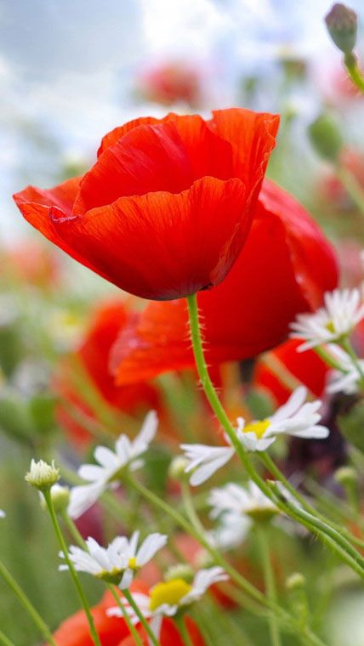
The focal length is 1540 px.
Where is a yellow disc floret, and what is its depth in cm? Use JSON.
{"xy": [168, 592], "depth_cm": 37.0}
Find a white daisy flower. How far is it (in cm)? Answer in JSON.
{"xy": [258, 435], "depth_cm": 36.0}
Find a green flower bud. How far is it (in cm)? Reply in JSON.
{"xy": [326, 137], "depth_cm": 51.9}
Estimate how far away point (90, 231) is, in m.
0.333
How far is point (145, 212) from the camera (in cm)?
32.9
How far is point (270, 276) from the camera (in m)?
0.405
